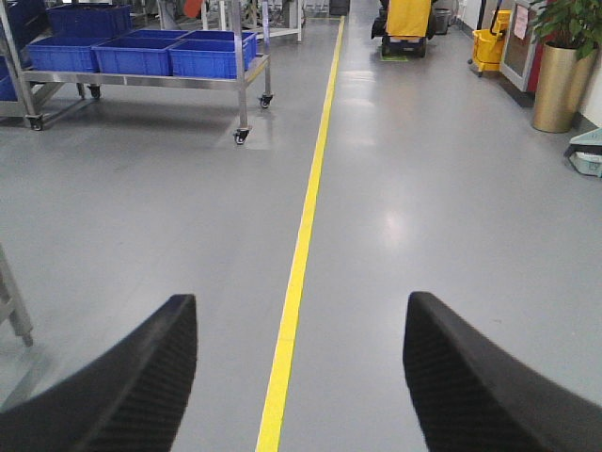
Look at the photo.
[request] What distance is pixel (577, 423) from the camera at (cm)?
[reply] 6.5 centimeters
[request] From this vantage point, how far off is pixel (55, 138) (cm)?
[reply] 301.0 centimeters
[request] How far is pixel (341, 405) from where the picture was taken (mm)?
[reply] 1306 millimeters
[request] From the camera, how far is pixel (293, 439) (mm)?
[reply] 1218 millimeters
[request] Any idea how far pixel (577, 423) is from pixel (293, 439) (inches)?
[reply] 50.7 inches
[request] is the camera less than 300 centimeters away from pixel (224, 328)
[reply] yes
